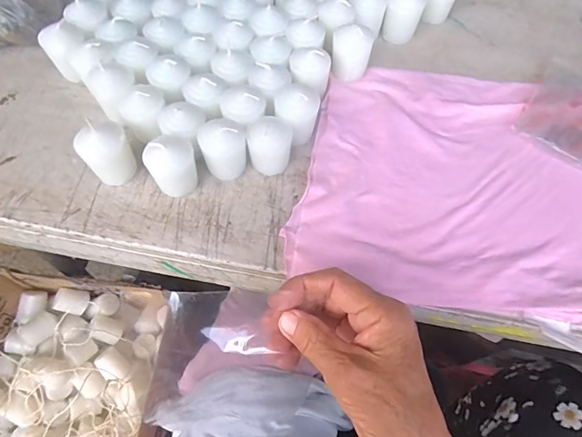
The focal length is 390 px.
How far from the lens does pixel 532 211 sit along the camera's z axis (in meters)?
0.330

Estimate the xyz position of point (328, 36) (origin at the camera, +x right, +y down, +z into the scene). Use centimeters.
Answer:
(3.6, -17.6, 37.9)

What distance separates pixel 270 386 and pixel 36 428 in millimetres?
420

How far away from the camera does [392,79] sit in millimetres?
395

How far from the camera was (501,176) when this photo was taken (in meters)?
0.344

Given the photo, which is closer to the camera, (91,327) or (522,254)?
(522,254)

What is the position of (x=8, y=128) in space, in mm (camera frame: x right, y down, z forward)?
(-257, -81, 355)

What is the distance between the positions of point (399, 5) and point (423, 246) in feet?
0.849

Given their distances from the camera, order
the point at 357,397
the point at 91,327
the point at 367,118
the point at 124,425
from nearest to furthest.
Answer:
the point at 357,397, the point at 367,118, the point at 124,425, the point at 91,327

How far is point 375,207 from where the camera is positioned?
0.326 m

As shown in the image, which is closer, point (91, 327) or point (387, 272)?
point (387, 272)

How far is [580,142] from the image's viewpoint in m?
0.363

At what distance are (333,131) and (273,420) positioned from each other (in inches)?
10.54

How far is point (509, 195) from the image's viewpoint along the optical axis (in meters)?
0.336

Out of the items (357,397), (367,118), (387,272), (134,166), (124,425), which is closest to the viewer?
(357,397)

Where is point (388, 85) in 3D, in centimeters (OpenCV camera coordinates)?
(9.7, -13.3, 39.0)

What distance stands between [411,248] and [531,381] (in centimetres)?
22.2

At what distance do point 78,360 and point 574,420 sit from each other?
0.623 metres

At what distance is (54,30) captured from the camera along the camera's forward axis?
0.350m

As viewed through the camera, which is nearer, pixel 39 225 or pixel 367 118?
pixel 39 225

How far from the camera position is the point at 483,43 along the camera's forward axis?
0.436 m

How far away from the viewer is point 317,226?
0.316 metres

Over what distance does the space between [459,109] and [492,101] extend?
0.037 metres
